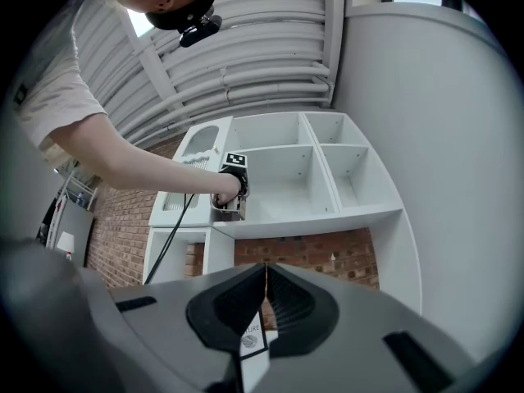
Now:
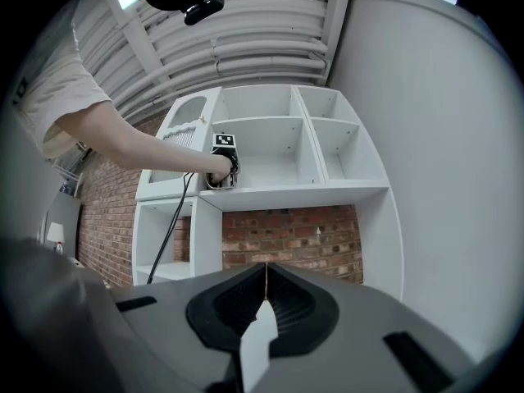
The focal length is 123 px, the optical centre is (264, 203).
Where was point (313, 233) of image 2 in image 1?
[328, 259]
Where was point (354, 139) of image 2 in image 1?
[364, 161]
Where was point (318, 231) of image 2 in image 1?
[333, 257]
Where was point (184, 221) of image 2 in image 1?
[196, 246]
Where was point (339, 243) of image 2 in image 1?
[354, 268]
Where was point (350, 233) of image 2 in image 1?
[366, 257]
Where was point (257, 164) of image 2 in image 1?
[268, 191]
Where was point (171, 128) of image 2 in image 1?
[186, 156]
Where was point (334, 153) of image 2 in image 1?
[344, 176]
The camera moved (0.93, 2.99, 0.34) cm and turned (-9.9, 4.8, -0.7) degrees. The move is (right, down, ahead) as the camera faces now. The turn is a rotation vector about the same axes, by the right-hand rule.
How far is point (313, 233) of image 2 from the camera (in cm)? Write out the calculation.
Same point in image 1: (328, 259)
Lens distortion: too large to triangulate
Depth ≈ 61.2 cm
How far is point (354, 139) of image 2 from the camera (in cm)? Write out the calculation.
Same point in image 1: (364, 161)
Lens distortion: too large to triangulate
Depth ≈ 48.9 cm
